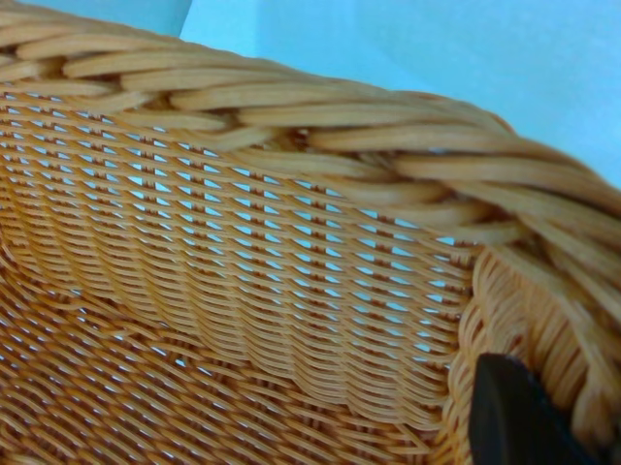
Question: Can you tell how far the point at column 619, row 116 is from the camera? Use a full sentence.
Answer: The camera sees the point at column 619, row 116 at a depth of 0.264 meters.

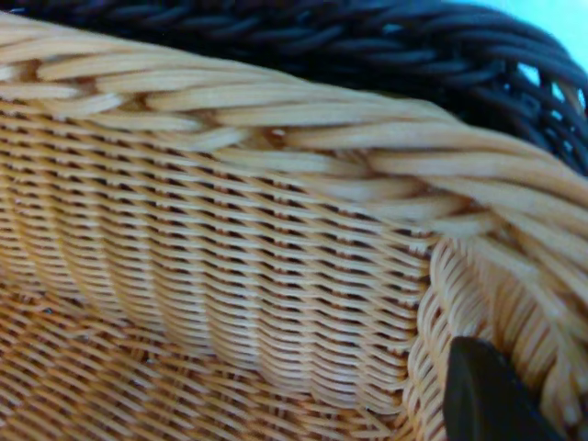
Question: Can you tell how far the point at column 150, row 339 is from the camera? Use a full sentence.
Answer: The camera sees the point at column 150, row 339 at a depth of 0.262 meters.

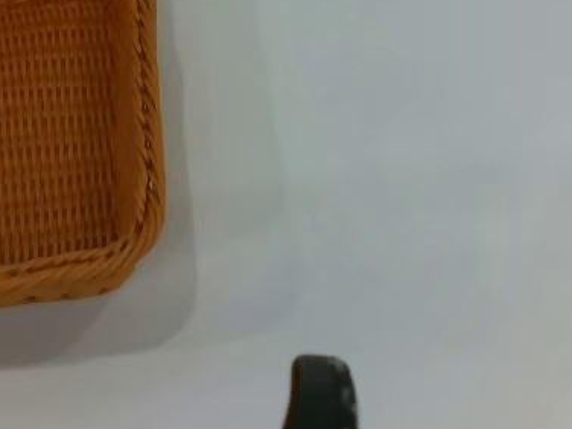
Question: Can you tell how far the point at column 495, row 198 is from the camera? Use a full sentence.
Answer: The camera sees the point at column 495, row 198 at a depth of 0.545 meters.

